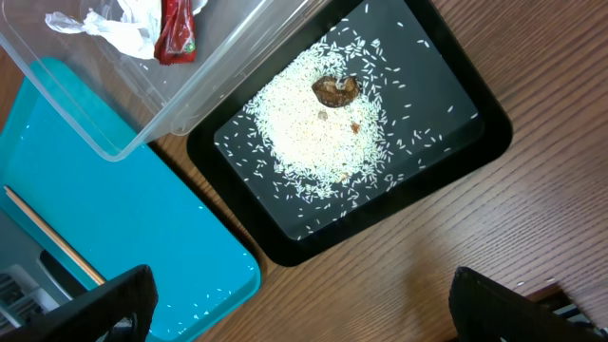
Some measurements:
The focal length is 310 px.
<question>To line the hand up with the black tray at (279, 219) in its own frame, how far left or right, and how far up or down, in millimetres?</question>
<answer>The gripper should go 28 mm to the left and 141 mm down.</answer>
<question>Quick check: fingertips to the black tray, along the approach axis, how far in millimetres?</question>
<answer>About 246 mm.</answer>
